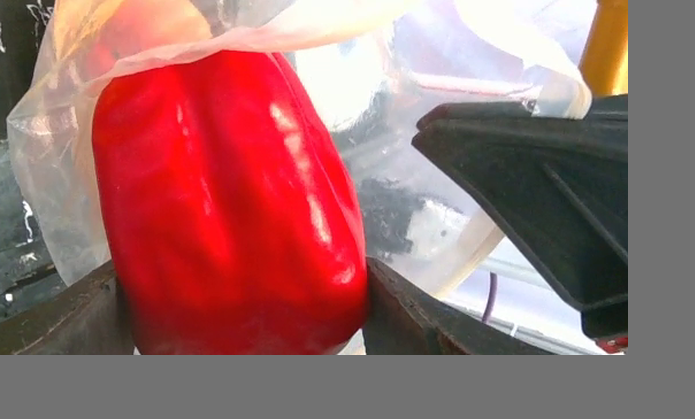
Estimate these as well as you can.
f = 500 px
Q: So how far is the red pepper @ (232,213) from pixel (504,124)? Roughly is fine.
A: 3 inches.
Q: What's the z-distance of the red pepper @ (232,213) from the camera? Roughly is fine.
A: 4 inches.
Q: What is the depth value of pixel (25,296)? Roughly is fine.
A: 13 inches.
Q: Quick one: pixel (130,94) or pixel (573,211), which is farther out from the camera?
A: Pixel (573,211).
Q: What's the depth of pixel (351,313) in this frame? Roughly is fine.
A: 5 inches.
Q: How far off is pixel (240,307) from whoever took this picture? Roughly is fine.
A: 4 inches.
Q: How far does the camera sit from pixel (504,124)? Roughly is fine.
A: 6 inches.
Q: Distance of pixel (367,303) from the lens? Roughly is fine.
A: 5 inches.
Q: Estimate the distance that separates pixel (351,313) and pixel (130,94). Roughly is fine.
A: 3 inches.
